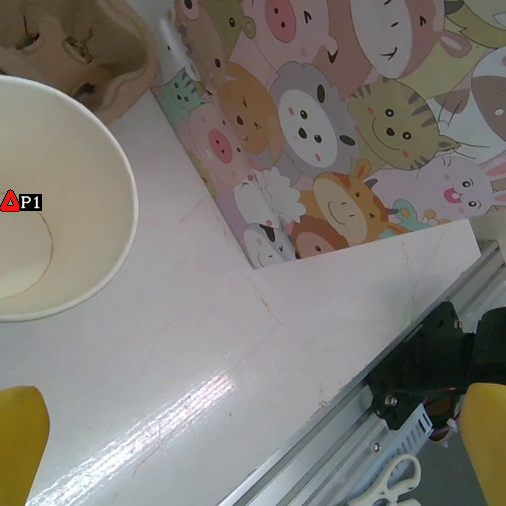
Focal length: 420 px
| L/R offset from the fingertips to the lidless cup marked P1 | 14 cm left |
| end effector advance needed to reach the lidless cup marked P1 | 16 cm |
